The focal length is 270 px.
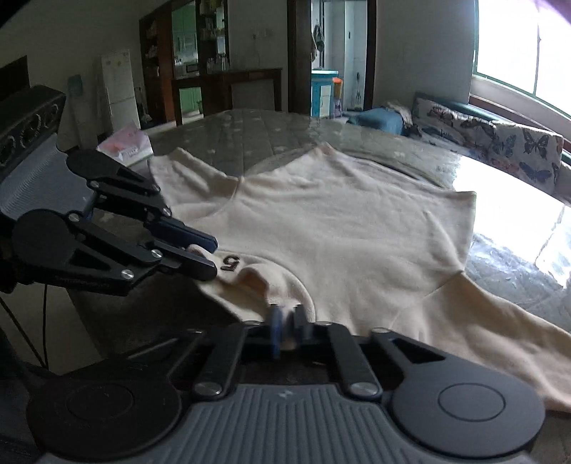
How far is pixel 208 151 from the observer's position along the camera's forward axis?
474mm

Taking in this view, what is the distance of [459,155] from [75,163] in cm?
68.0

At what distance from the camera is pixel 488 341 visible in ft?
0.494

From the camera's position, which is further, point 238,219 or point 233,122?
point 233,122

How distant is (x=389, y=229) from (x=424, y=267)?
0.223 feet

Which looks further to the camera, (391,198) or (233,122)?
(233,122)

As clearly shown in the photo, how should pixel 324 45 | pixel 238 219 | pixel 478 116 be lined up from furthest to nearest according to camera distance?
pixel 324 45, pixel 478 116, pixel 238 219

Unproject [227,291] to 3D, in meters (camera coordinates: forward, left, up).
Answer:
(0.194, 0.044, -0.033)

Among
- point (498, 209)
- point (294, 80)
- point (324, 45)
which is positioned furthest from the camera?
point (324, 45)

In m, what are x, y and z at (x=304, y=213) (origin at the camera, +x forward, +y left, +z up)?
(0.292, -0.021, 0.038)

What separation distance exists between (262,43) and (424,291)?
2827 mm

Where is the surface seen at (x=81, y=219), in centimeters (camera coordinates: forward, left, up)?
(13.4, 13.4, 1.8)

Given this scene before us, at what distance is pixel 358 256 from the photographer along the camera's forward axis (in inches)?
9.06

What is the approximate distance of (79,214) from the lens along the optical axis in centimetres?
13.6

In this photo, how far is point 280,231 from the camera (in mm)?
255

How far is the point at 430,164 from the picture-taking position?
1.416ft

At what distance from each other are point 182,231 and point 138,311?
0.077 m

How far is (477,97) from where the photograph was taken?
147.6 cm

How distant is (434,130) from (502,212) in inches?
58.11

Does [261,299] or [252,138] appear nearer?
[261,299]

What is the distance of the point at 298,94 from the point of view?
2270mm

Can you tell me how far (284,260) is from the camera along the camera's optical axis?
225mm

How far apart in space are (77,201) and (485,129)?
193.9 cm
